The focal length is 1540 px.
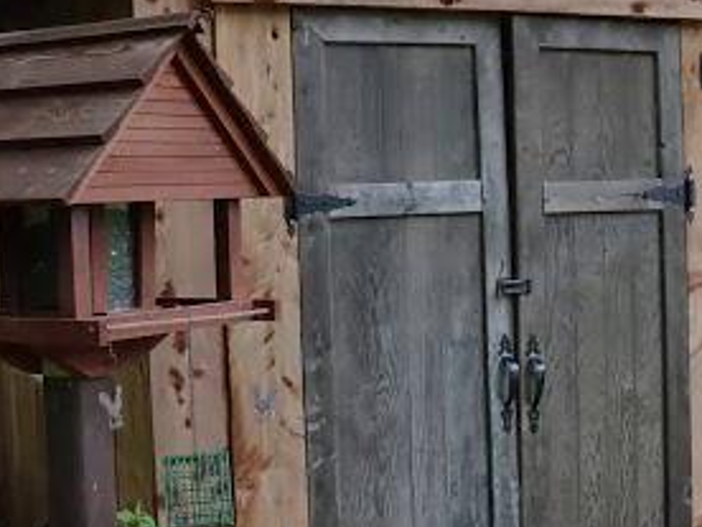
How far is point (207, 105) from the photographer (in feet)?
11.8

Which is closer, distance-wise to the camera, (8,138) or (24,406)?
(8,138)

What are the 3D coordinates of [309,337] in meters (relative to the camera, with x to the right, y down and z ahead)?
(-0.12, 0.22, 4.66)

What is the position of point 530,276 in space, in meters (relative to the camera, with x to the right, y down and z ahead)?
(0.59, 0.04, 5.03)

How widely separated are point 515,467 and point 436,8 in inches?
59.3

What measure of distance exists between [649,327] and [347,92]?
4.76 ft

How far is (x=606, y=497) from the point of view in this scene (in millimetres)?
5277

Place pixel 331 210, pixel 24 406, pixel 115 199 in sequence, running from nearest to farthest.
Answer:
pixel 115 199
pixel 331 210
pixel 24 406

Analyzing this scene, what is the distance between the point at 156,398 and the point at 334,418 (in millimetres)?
599

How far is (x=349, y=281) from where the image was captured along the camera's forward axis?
4728mm

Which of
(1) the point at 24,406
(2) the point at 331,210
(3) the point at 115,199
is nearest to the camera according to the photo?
(3) the point at 115,199

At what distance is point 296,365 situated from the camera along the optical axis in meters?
4.65

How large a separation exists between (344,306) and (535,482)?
36.6 inches

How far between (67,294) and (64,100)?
0.44 m

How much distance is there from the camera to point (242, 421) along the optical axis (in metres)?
4.56

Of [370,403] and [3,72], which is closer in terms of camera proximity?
[3,72]

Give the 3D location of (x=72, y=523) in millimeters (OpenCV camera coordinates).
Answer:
(-618, 577, 3556)

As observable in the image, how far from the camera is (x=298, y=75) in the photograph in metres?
4.58

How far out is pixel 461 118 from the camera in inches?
192

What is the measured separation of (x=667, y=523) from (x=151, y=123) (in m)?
2.79

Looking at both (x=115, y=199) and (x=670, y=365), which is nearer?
(x=115, y=199)

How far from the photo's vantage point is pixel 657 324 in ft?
17.6

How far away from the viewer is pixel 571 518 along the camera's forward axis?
5197 mm
